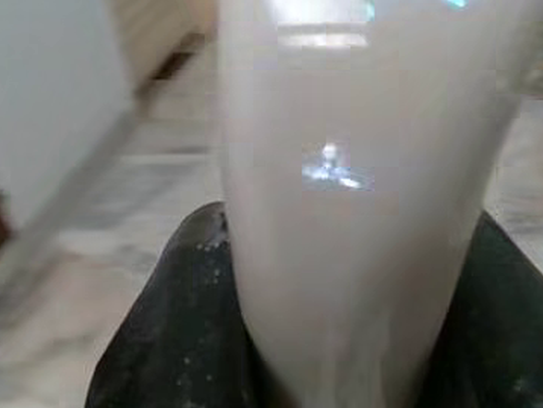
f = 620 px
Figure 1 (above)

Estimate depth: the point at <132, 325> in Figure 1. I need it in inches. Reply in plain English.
I'd say 2.4 inches.
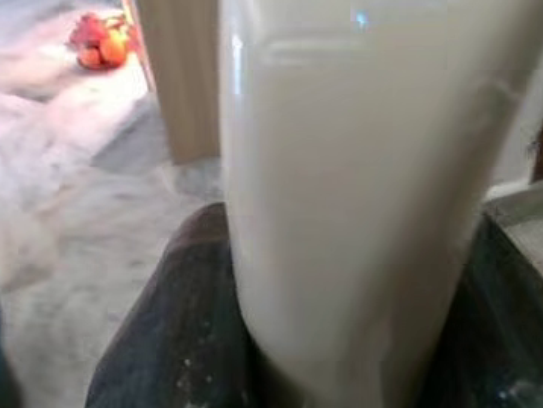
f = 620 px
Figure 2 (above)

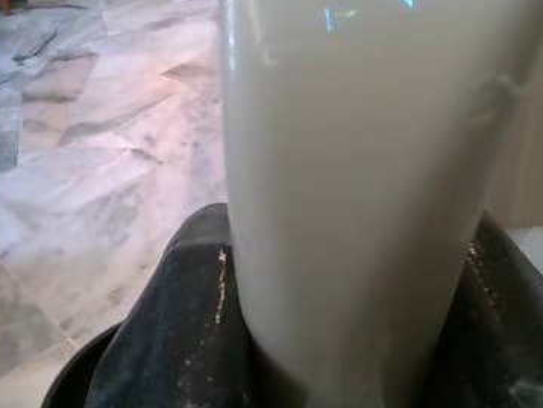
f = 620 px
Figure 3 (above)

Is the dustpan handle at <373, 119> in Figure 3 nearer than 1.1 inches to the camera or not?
no
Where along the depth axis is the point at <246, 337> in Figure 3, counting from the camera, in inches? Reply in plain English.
2.4 inches, roughly.
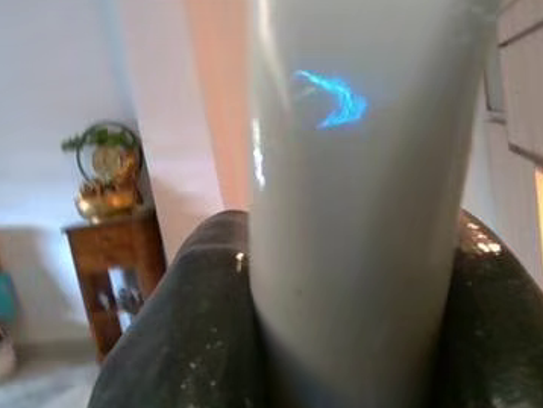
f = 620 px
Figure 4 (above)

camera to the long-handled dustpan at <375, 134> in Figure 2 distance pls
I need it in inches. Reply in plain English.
2.8 inches from the camera.
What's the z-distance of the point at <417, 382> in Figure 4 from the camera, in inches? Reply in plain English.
Approximately 2.6 inches.
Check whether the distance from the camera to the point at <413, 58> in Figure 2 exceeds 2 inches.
yes
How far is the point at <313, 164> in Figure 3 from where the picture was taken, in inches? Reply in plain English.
Roughly 2.7 inches from the viewpoint.
